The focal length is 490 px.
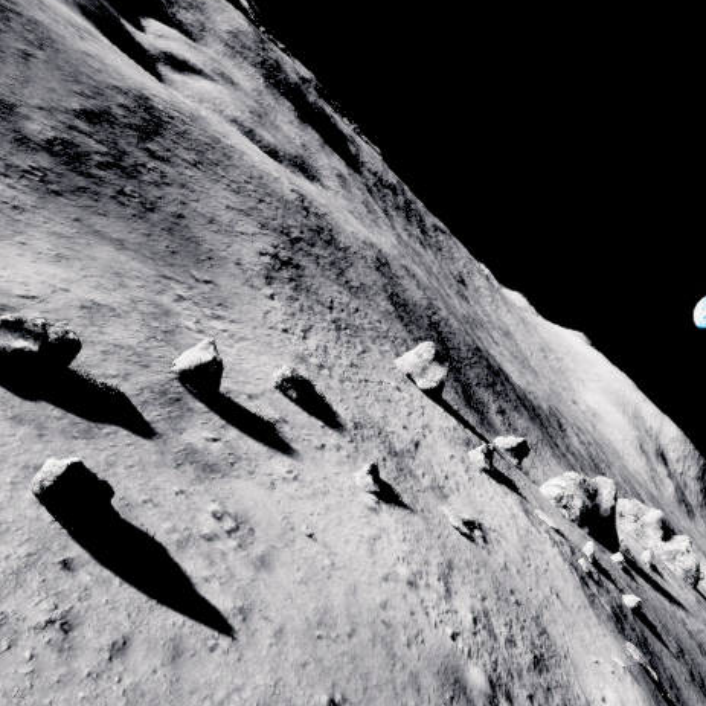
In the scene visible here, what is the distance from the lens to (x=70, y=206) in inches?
1174

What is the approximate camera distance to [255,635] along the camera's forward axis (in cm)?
1052

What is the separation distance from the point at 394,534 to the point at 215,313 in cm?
2044

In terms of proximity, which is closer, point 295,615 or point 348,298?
point 295,615

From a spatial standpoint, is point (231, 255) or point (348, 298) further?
point (348, 298)

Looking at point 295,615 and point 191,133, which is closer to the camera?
point 295,615

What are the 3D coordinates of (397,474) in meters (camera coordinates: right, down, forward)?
(2.72, 7.62, 29.71)

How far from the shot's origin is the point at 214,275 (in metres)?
39.3

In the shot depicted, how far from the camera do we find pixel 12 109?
32547mm

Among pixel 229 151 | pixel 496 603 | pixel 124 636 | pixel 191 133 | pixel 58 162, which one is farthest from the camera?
pixel 229 151

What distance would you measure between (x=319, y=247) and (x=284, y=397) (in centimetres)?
4398

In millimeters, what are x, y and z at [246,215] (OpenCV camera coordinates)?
(-11827, -14833, 55058)

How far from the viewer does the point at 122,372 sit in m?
18.2

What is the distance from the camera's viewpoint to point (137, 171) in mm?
41254

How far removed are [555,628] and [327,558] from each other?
16.6 meters

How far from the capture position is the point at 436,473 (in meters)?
35.2

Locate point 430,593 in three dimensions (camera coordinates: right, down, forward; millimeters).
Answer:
(3124, 9708, 18850)

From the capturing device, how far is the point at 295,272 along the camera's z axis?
5456cm

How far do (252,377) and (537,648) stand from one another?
19766 mm

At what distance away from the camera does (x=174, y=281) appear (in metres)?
33.7

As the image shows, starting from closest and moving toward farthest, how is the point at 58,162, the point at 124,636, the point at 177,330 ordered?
the point at 124,636
the point at 177,330
the point at 58,162

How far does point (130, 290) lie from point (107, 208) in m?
9.74

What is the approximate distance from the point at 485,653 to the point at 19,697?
16.4 metres
